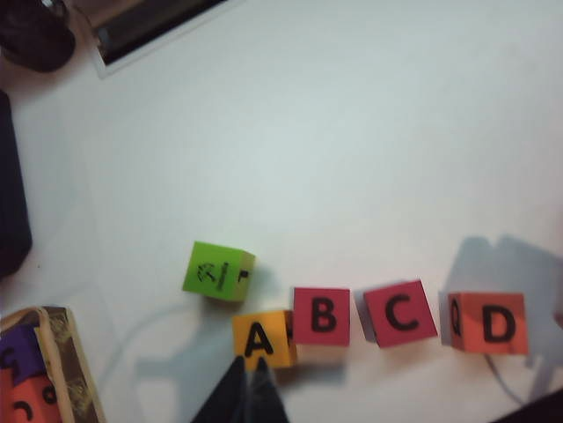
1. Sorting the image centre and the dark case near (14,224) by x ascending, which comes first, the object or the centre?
The object
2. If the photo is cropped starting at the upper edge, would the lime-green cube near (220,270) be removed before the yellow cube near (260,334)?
Yes
